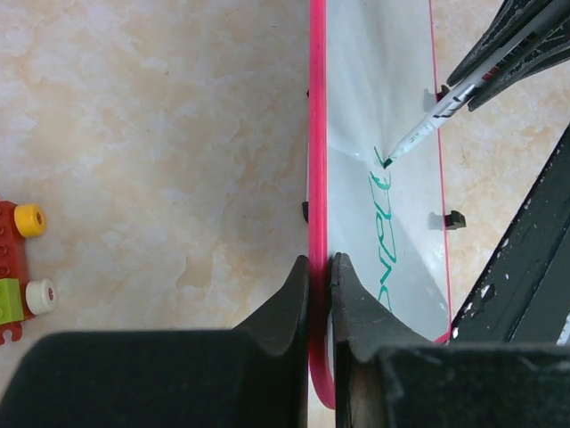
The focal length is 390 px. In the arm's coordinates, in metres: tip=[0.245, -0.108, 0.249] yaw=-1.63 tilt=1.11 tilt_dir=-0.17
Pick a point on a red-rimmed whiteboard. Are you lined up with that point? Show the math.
Red-rimmed whiteboard: at (376, 207)
Where the gripper would land if lowered vertically: (269, 288)
Gap right in the picture: about 0.040 m
Gap up in the picture: about 0.036 m
Picture right, in the arm's axes = (cos(yaw), sin(yaw)) = (cos(-1.63), sin(-1.63)) = (-0.059, -0.998)
Picture up, in the arm's axes = (-sin(yaw), cos(yaw)) = (0.998, -0.059)
Move = gap right * picture right + gap up * picture up = 0.040 * (-0.059, -0.998) + 0.036 * (0.998, -0.059) = (0.034, -0.042) m
Goal = tip + move = (0.245, -0.108) + (0.034, -0.042) = (0.279, -0.150) m
Length of the move = sqrt(0.034^2 + (-0.042)^2) = 0.054 m
Lined up (within 0.02 m)? 0.054 >= 0.02, so no
